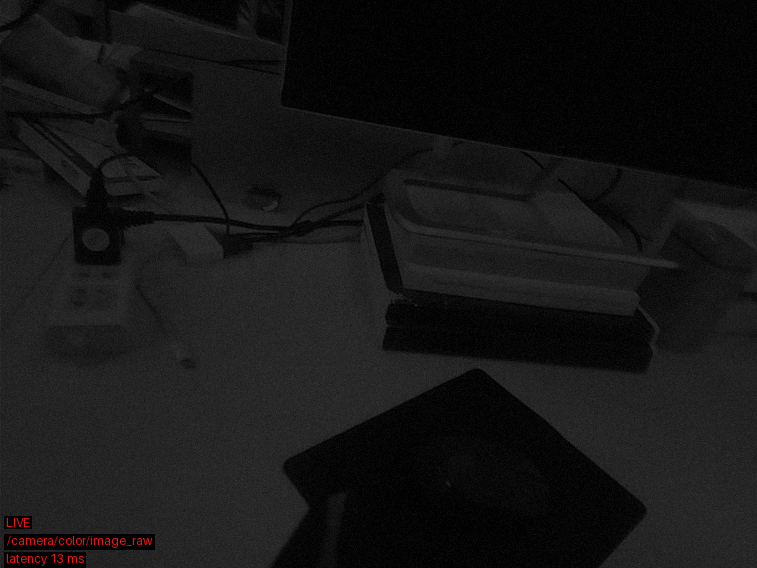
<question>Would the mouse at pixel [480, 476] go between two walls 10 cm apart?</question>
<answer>Yes.</answer>
